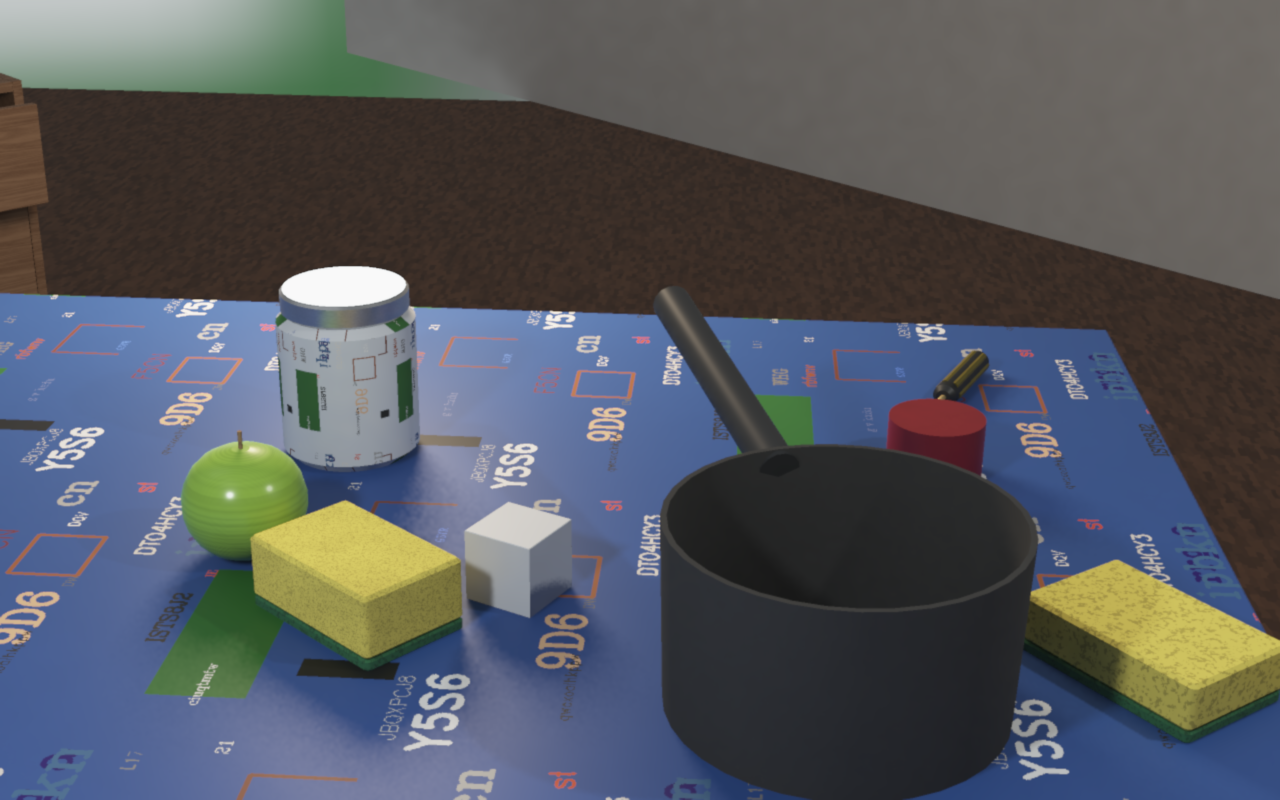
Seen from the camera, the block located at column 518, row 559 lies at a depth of 89.2 cm.
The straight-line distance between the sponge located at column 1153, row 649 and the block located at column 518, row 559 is 31.2 cm.
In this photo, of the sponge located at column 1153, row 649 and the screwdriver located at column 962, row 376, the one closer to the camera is the sponge.
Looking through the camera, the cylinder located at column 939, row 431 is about 103.6 cm away.
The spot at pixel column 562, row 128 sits 508.5 cm from the camera.
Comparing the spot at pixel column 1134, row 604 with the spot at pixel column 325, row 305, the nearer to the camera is the spot at pixel column 1134, row 604.
